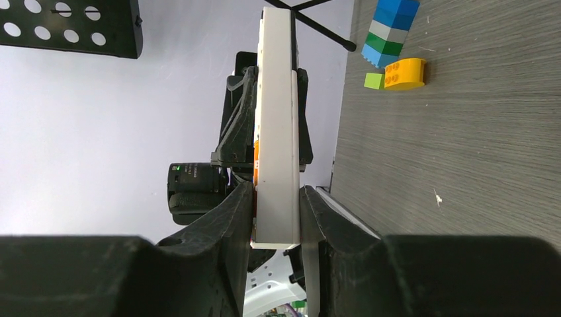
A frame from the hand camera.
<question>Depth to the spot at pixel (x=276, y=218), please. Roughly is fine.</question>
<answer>The camera is 13 cm from the spot at pixel (x=276, y=218).</answer>
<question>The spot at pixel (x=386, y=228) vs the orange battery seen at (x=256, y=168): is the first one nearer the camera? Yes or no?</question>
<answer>No</answer>
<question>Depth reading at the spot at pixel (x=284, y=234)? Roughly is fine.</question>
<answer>Roughly 13 cm from the viewpoint.</answer>
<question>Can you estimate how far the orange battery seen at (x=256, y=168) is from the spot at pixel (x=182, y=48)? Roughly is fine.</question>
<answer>Just about 56 cm.</answer>
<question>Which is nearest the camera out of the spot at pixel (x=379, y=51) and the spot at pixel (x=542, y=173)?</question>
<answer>The spot at pixel (x=542, y=173), I think.</answer>
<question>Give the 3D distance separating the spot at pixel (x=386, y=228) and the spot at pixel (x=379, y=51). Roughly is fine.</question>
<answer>29 cm or so.</answer>
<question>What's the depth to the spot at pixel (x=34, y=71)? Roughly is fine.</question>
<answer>It's 56 cm away.</answer>
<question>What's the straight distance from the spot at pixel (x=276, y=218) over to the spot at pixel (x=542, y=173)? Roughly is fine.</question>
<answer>Around 26 cm.</answer>
